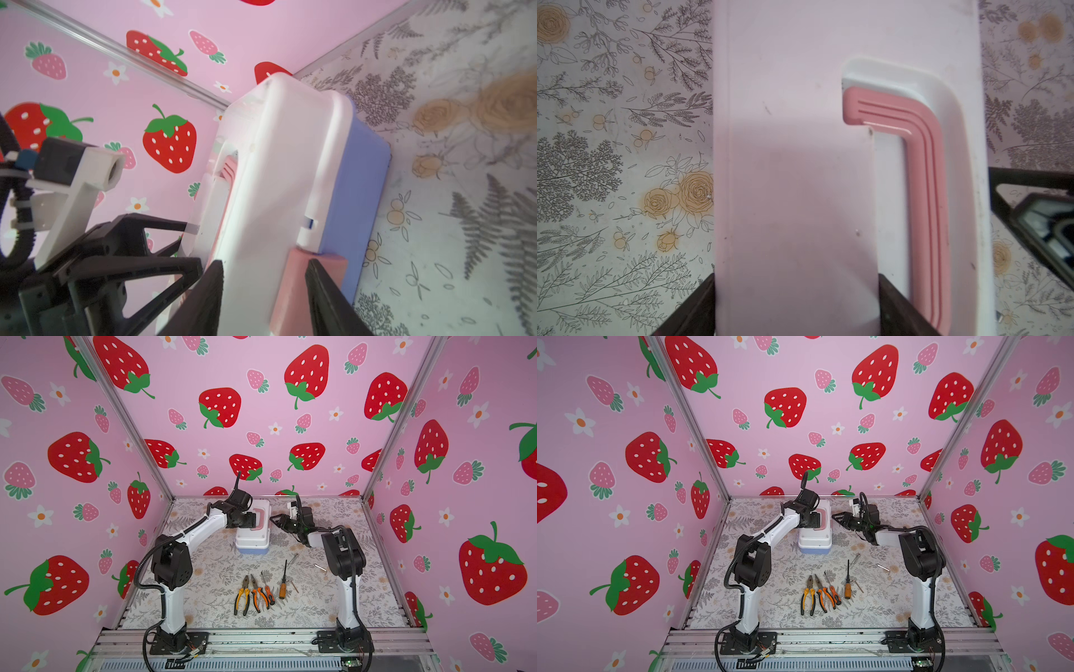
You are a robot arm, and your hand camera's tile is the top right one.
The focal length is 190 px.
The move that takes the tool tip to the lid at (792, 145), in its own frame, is 1 millimetre left, 62 millimetres up and 18 millimetres forward.
